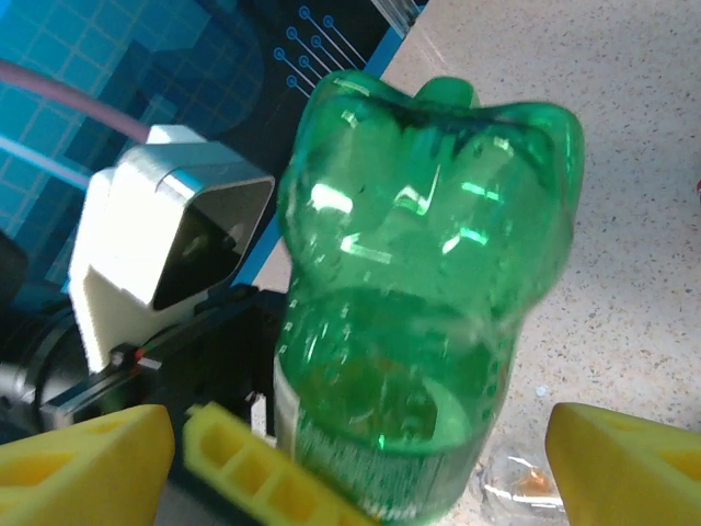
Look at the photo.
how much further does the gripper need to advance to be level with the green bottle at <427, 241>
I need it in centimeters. That'd be 0.5 centimeters.
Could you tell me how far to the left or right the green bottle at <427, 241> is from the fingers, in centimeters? Should be 1.3 centimeters right.
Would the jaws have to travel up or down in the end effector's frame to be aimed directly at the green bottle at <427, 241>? Move up.
